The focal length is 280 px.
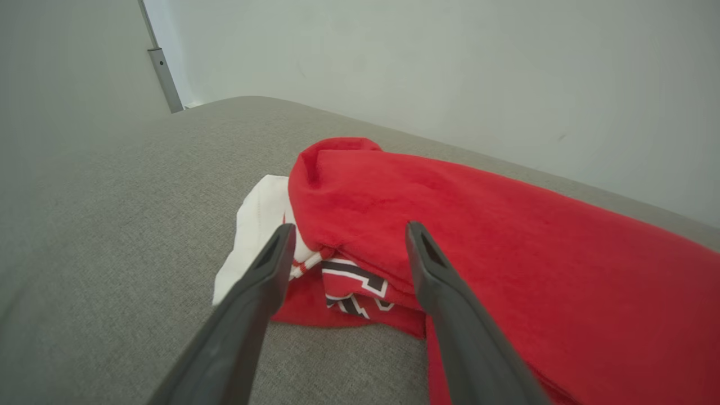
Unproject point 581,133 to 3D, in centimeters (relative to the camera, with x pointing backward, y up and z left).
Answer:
(-40.5, 13.6, -33.4)

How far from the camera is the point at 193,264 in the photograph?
0.651ft

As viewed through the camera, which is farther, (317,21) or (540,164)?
(317,21)

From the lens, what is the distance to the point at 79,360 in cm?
16.0

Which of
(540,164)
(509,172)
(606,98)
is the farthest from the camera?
(540,164)

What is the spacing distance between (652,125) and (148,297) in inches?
23.35

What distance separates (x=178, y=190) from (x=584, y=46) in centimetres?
53.0

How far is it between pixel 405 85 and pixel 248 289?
544 millimetres

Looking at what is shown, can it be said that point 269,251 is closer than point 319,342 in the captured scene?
Yes

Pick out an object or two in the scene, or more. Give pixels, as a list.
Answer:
- garment (450,225)

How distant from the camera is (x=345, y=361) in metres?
0.144

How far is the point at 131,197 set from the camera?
26.6 centimetres

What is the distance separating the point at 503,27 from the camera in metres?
0.398

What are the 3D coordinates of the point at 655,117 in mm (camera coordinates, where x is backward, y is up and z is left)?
(-346, 141, -394)

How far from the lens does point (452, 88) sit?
481mm

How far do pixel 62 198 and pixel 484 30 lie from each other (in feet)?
1.927

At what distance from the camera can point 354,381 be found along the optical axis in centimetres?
13.8

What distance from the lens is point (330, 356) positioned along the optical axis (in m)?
0.147
